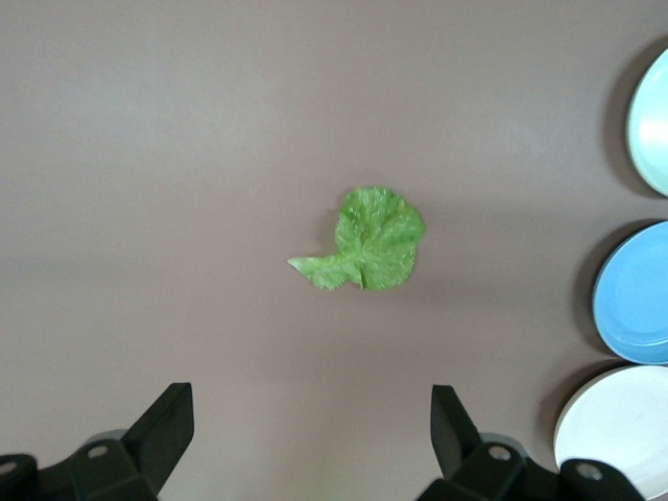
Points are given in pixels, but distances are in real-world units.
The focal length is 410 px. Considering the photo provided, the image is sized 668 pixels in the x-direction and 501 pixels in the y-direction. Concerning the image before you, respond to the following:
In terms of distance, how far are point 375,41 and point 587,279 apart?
40.9cm

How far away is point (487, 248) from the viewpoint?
1.710ft

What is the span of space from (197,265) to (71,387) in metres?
0.248

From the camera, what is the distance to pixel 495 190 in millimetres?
504

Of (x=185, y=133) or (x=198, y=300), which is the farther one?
(x=198, y=300)

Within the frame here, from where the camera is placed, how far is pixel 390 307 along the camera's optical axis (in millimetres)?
534

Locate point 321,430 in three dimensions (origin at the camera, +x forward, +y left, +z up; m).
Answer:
(0.572, 0.022, -0.249)

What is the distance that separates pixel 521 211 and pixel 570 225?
70 mm

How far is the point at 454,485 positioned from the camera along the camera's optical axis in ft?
0.282

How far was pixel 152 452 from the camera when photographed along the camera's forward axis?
119mm

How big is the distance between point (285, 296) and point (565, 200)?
0.378 m

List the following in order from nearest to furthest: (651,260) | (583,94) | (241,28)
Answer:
(241,28), (583,94), (651,260)

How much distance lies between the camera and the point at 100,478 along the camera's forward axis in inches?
3.66

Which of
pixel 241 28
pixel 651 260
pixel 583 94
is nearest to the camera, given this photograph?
pixel 241 28

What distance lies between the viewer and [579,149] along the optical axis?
497mm

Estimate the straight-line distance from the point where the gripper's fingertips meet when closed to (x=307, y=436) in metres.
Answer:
0.455

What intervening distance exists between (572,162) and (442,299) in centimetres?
23.5

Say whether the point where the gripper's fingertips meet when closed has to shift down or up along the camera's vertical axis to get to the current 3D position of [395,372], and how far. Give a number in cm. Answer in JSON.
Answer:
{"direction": "down", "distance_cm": 9.9}

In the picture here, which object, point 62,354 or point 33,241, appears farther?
point 62,354

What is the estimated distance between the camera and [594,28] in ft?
1.527

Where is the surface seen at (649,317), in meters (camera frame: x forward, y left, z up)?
(0.544, -0.424, -0.085)

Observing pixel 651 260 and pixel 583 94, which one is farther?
pixel 651 260

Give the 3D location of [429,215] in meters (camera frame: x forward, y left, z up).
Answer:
(0.508, -0.116, 0.050)

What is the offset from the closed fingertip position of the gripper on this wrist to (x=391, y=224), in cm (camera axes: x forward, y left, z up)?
(33.2, -7.7, 9.9)

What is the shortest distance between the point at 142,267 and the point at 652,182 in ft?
2.094

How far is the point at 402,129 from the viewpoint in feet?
1.581

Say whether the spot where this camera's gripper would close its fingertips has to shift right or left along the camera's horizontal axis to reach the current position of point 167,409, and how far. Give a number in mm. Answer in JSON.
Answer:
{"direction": "left", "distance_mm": 44}
